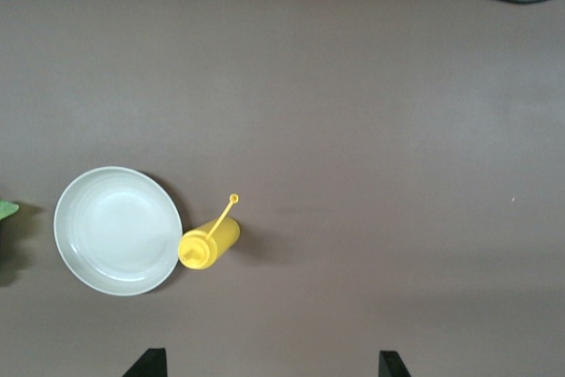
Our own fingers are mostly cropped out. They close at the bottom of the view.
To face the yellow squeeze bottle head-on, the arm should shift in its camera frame up.
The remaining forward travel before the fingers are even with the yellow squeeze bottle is 0.254 metres.
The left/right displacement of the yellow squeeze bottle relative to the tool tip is 0.098 metres to the left.
